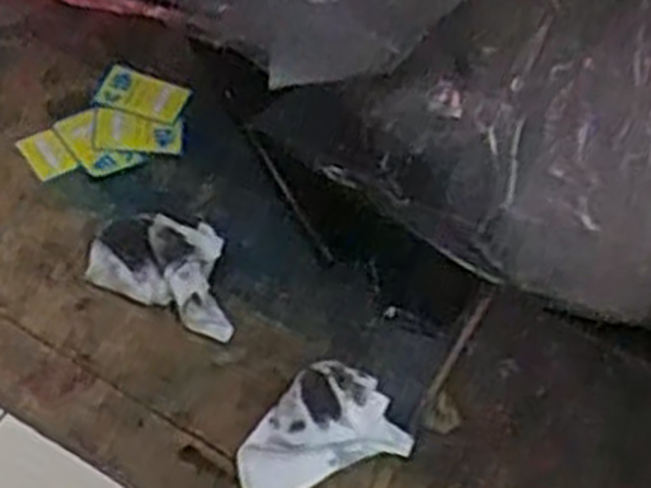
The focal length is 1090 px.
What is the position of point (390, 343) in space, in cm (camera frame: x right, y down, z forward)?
(3.8, 6.0, 66.8)

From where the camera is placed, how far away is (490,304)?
0.69 metres

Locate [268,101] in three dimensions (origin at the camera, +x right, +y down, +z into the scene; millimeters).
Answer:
(-40, -97, 749)

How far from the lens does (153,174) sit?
0.71 meters

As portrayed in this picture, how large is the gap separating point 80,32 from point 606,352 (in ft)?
1.37

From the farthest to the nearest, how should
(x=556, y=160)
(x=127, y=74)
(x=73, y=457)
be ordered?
1. (x=127, y=74)
2. (x=556, y=160)
3. (x=73, y=457)

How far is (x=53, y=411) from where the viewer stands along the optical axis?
598 mm

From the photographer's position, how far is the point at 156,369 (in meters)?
0.63

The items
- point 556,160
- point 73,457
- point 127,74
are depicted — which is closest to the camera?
point 73,457

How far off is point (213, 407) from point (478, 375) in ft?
0.52

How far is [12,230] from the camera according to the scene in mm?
665

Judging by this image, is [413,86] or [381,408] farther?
[413,86]

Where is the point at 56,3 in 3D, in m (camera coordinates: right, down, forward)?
(-0.196, -0.177, 0.787)

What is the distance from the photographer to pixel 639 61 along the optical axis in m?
0.70

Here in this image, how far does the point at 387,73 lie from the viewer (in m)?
0.71

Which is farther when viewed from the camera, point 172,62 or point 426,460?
point 172,62

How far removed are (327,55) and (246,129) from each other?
75 millimetres

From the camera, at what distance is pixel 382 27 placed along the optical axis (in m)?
0.70

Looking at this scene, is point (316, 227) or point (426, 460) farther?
point (316, 227)

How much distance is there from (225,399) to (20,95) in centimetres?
27.8

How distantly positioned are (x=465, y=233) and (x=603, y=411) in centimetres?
13.4

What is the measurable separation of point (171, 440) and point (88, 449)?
0.05 meters

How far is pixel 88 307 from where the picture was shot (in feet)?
2.09
